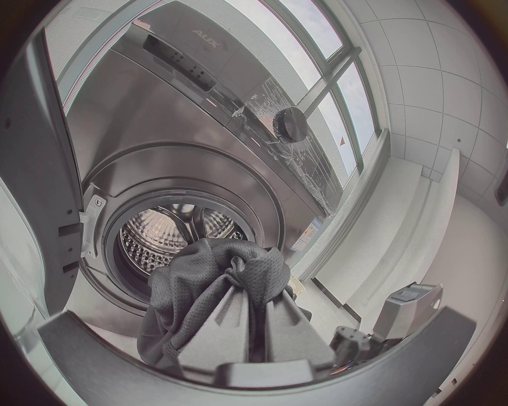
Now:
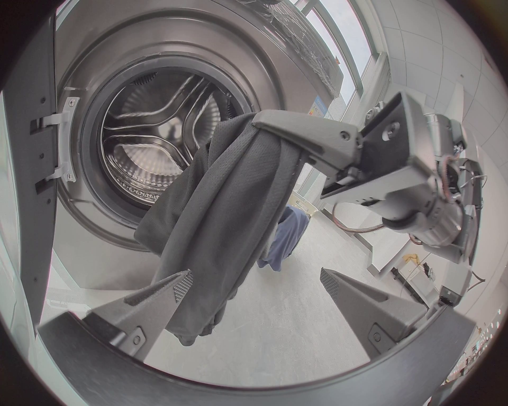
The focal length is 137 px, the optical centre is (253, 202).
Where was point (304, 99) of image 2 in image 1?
[302, 223]
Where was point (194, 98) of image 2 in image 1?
hidden
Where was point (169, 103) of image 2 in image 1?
hidden
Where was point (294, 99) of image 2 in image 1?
[292, 225]
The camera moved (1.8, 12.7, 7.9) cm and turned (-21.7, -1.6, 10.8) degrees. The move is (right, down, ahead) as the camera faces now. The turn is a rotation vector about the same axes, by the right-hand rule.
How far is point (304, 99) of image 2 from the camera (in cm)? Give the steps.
Match in image 1: (302, 223)
Lens distortion: too large to triangulate
Depth by eye ≈ 24.4 cm
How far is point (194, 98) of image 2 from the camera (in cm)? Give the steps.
Match in image 1: hidden, so can't triangulate
Depth by eye ≈ 36.1 cm
